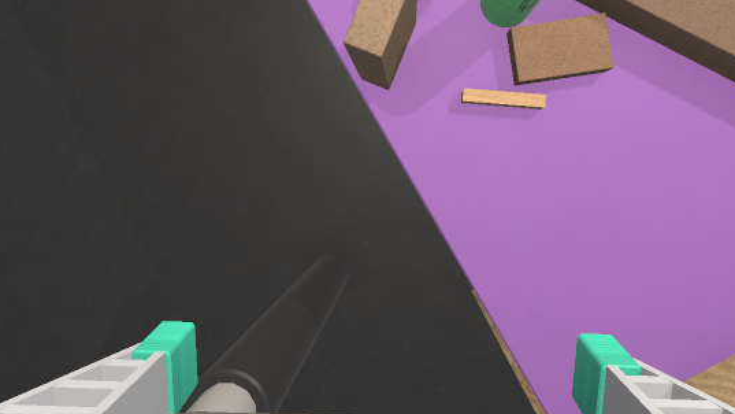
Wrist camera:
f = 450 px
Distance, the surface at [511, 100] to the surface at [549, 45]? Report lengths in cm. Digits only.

6.4

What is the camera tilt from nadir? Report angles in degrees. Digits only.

7

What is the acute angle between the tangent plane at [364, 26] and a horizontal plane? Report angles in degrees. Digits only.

0

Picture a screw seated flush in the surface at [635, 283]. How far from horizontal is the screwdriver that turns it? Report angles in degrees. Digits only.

90

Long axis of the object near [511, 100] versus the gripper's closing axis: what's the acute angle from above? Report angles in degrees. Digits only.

4

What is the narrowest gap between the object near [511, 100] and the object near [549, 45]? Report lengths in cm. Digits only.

0.9

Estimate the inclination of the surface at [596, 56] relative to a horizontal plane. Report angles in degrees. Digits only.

0

